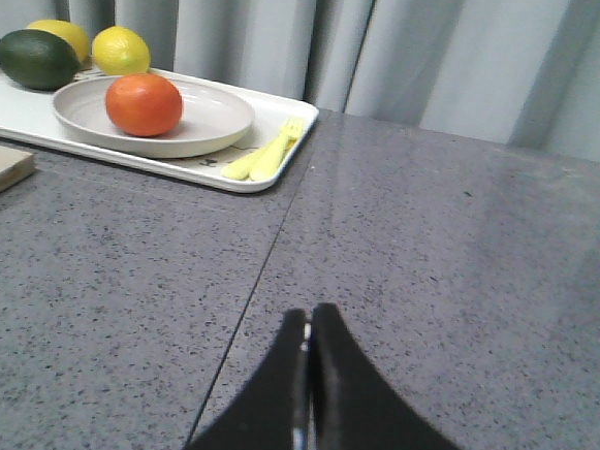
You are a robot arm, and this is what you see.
As far as I can tell, the surface at <311, 383> is 8.9 cm from the camera.
Between the surface at <530, 14> and the surface at <544, 427>, the one lying at greater depth is the surface at <530, 14>.
The surface at <398, 168> lies at roughly 55.3 cm from the camera.
The real-world distance between the surface at <100, 220> and the surface at <230, 398> is approximately 18.6 cm.
Comparing how far the surface at <574, 97> and the surface at <100, 220> are from the camera, the farther is the surface at <574, 97>.
